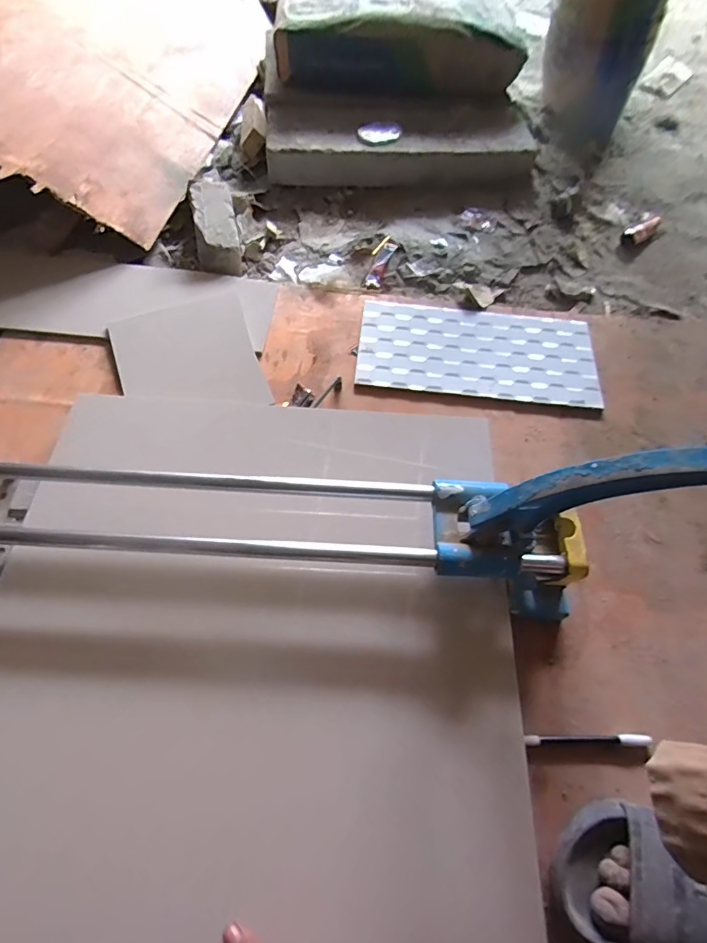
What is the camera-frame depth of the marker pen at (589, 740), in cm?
49.5
